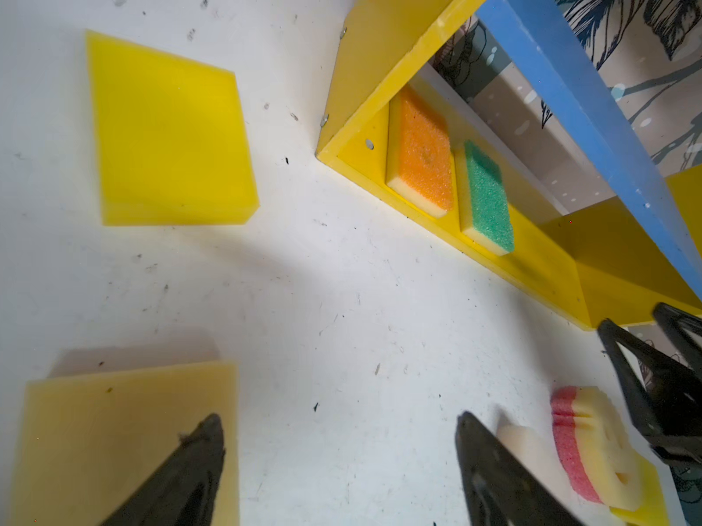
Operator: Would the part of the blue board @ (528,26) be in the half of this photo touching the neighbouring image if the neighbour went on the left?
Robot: no
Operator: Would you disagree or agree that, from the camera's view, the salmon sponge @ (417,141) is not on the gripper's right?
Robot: disagree
